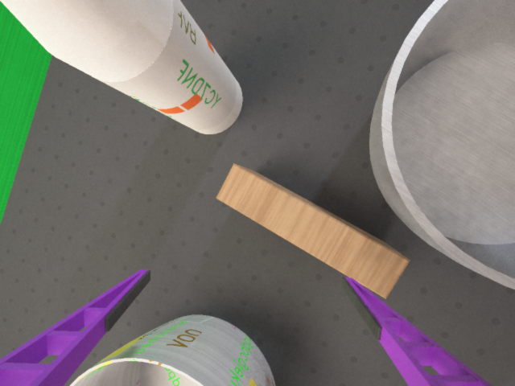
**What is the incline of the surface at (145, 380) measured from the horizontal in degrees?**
0

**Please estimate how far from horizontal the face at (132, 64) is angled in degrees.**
90

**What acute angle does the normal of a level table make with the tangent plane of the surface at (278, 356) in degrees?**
90

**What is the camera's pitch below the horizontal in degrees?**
77

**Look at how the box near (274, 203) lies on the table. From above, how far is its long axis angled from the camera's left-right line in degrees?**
29

